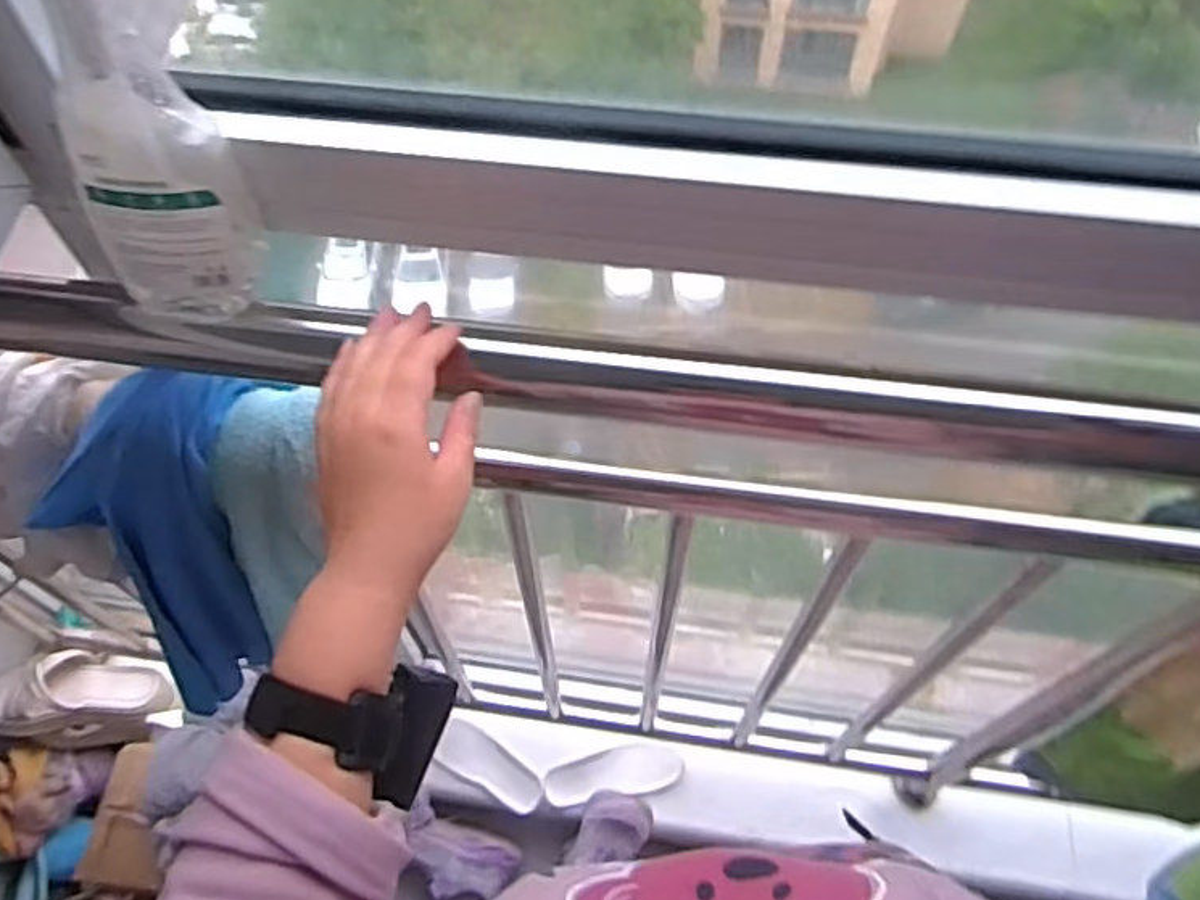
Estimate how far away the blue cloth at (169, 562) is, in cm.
74.2
